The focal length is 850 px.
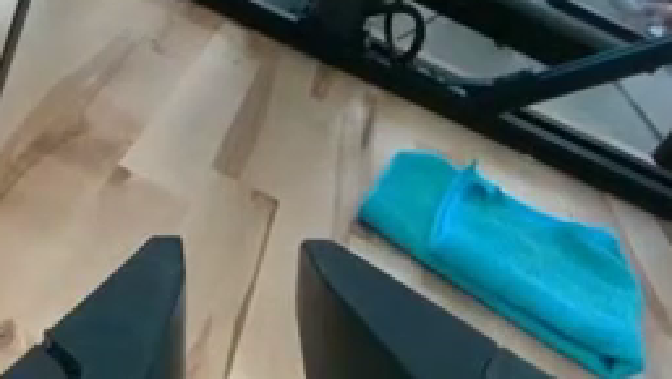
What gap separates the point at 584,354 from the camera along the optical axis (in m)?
0.569

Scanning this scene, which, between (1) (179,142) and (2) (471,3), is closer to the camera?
(1) (179,142)

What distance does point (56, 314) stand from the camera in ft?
1.147

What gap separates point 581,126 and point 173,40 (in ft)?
1.646

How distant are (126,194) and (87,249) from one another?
0.060 m

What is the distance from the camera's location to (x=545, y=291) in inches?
22.40

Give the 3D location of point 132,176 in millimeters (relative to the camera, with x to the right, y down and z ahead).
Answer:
(-116, -7, 468)

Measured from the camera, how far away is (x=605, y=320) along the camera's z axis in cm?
57.4

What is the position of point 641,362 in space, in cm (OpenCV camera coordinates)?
(18.1, 10.4, 57.2)

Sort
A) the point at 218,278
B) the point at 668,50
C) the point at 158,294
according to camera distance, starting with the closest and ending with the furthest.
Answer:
the point at 158,294 < the point at 218,278 < the point at 668,50

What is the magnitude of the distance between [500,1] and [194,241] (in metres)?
0.643

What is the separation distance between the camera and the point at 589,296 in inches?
23.45

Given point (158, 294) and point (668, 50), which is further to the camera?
point (668, 50)

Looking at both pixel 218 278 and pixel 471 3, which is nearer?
pixel 218 278

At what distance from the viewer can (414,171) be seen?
2.101 ft

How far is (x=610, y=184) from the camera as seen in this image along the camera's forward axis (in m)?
0.902

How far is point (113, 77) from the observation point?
0.552 m

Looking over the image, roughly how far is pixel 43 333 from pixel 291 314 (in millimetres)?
147

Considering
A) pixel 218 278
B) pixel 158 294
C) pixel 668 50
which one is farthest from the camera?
pixel 668 50

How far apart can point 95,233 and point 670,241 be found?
59.7 cm

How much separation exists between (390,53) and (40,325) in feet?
1.849

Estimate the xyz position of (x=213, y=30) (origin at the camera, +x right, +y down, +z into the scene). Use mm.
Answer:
(-104, -133, 697)

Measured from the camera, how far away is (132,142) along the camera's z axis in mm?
496
